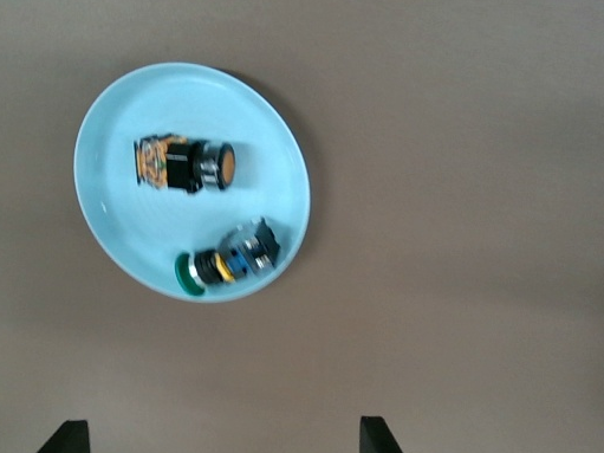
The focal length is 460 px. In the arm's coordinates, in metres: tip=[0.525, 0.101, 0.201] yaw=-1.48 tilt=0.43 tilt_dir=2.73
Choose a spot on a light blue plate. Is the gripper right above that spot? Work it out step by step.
Light blue plate: at (143, 225)
Where the gripper would land: (300, 219)
Gap right in the picture ~ -0.132 m
Gap up in the picture ~ -0.020 m
Picture right, in the arm's axes = (cos(yaw), sin(yaw)) = (cos(-1.48), sin(-1.48)) = (0.091, -0.996)
Picture up, in the arm's axes = (-sin(yaw), cos(yaw)) = (0.996, 0.091)
Move = gap right * picture right + gap up * picture up = -0.132 * (0.091, -0.996) + (-0.020) * (0.996, 0.091) = (-0.032, 0.130) m
Target = tip + move = (0.525, 0.101) + (-0.032, 0.130) = (0.493, 0.231) m
Distance to move = sqrt((-0.032)**2 + 0.130**2) = 0.134 m
Lined up (within 0.02 m)? 0.134 >= 0.02, so no
